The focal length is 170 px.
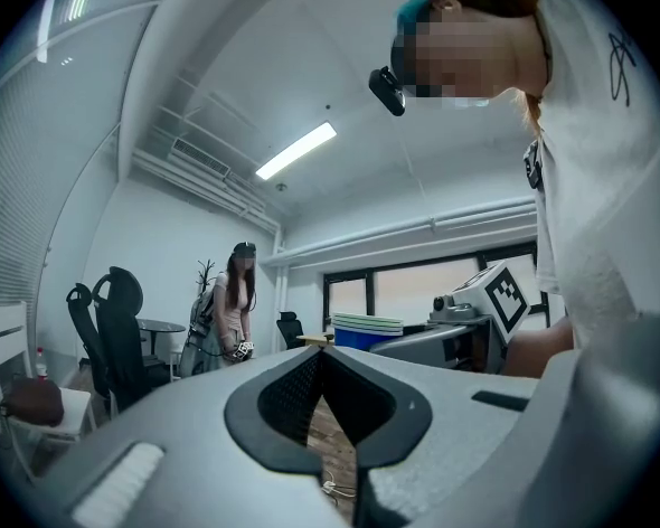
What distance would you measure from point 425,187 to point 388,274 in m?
1.465

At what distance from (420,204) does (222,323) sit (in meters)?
2.739

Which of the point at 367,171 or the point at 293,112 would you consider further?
the point at 367,171

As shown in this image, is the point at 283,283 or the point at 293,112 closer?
the point at 293,112

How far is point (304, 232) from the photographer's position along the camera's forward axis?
3.363 metres

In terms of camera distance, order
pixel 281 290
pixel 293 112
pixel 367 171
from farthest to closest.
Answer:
pixel 281 290 > pixel 367 171 > pixel 293 112

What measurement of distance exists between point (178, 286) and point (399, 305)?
3267 millimetres

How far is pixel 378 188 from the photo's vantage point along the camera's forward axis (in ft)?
8.820

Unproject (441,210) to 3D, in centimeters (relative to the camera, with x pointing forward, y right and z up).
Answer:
(208.3, 156.1, 74.1)

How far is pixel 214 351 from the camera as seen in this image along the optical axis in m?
0.934

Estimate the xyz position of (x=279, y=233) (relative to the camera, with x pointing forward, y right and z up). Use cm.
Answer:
(331.2, -103.4, 63.0)

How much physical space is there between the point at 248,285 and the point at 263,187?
2477 millimetres

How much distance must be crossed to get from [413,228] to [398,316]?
129.4 centimetres

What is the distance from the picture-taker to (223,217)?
2.705 m

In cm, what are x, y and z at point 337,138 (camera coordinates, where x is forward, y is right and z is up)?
(208.5, 11.8, 179.7)

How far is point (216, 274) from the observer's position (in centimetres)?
245.9

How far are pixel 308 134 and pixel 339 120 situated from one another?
2.307 ft

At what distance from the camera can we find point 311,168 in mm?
2595

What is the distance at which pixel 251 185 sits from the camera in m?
2.699

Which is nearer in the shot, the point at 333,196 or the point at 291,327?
the point at 291,327

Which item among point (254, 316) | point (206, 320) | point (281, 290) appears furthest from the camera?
point (281, 290)

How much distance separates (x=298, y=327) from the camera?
2615 millimetres

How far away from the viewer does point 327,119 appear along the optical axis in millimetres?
1819
